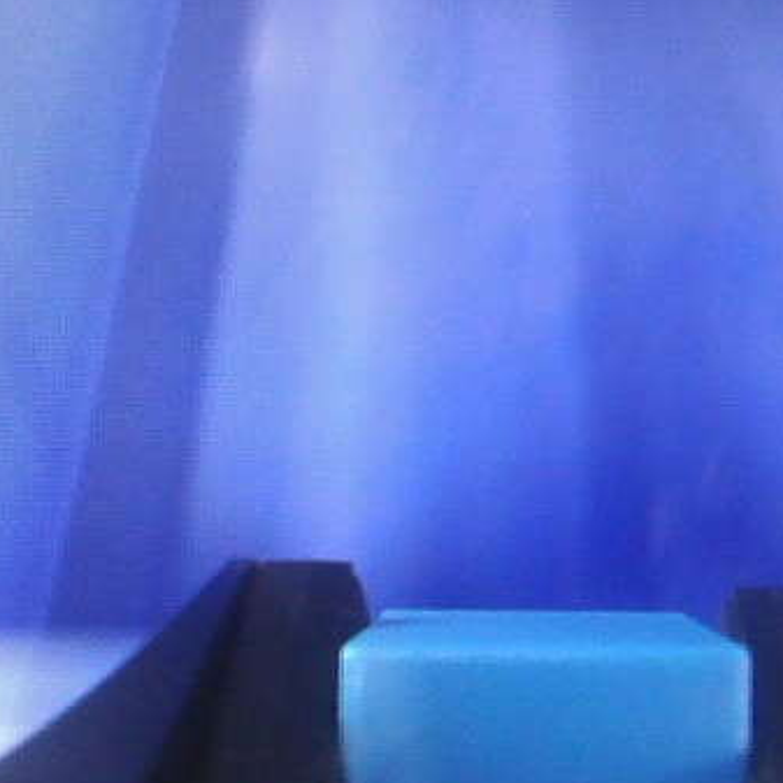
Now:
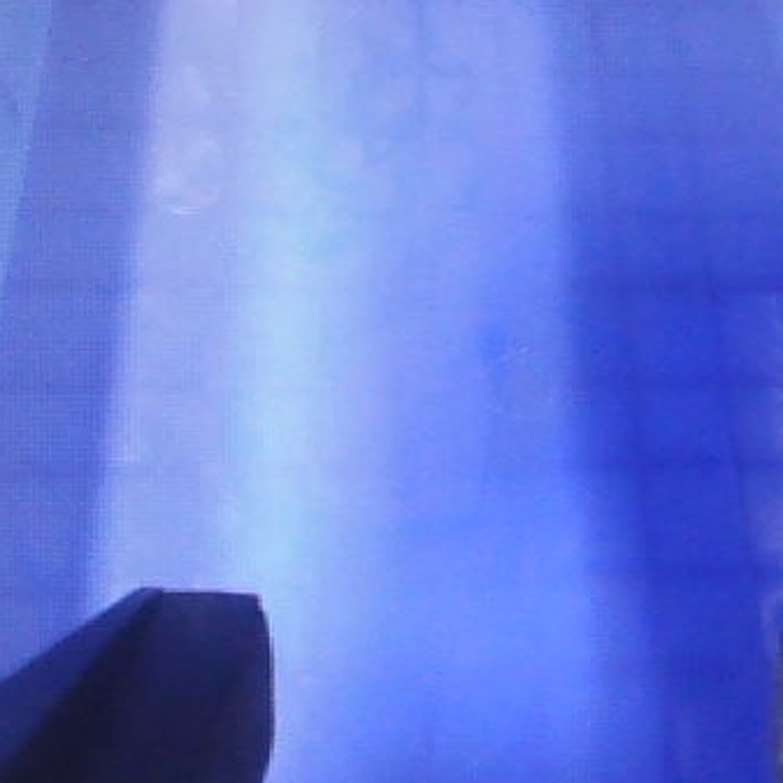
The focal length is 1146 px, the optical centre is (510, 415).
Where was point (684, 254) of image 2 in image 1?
[659, 201]
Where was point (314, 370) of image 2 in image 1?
[376, 257]
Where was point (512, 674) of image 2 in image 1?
[526, 467]
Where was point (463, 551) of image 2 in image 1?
[489, 384]
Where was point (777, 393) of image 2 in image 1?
[729, 298]
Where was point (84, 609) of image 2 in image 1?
[201, 400]
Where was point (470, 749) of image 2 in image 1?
[494, 513]
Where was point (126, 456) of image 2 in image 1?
[233, 302]
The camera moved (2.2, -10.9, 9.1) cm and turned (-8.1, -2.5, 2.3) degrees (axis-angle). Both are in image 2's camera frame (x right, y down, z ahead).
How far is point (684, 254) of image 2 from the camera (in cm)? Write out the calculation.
In image 1: (659, 201)
Lens distortion: small
Corrected for the turn = (659, 201) rotated by (8.1, 2.5, -2.3) degrees = (704, 18)
Disparity in y = 18 - 254 = -236 px
Pixels from centre = 18 - 415 = -397 px
Depth = (focal length * move down - pixels from centre * move ahead) / disparity = (1146 * (-10.9) - (-397) * 9.1) / (-236) = (-12491.4 - (-3612.7)) / (-236) = -8878.7 / (-236) = 37.6 cm
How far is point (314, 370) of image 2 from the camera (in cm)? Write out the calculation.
In image 1: (376, 257)
Lens distortion: small
Corrected for the turn = (376, 257) rotated by (8.1, 2.5, -2.3) degrees = (414, 93)
Disparity in y = 93 - 370 = -277 px
Pixels from centre = 93 - 415 = -322 px
Depth = (focal length * move down - pixels from centre * move ahead) / disparity = (1146 * (-10.9) - (-322) * 9.1) / (-277) = (-12491.4 - (-2930.2)) / (-277) = -9561.2 / (-277) = 34.5 cm
